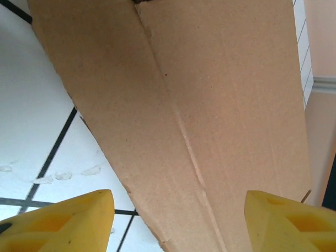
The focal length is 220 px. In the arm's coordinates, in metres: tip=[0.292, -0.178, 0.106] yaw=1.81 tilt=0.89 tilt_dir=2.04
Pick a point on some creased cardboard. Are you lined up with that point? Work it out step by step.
Creased cardboard: at (209, 97)
Where the gripper would land if it went straight down: (73, 145)
Gap right in the picture ~ 0.070 m
Gap up in the picture ~ 0.031 m
Picture right, in the arm's axes = (cos(yaw), sin(yaw)) = (cos(1.81), sin(1.81)) = (-0.237, 0.972)
Picture up, in the arm's axes = (-sin(yaw), cos(yaw)) = (-0.972, -0.237)
Move = gap right * picture right + gap up * picture up = 0.070 * (-0.237, 0.972) + 0.031 * (-0.972, -0.237) = (-0.047, 0.061) m
Target = tip + move = (0.292, -0.178) + (-0.047, 0.061) = (0.245, -0.117) m
Distance to move = sqrt((-0.047)**2 + 0.061**2) = 0.077 m
Lined up (within 0.02 m)? 0.077 >= 0.02, so no
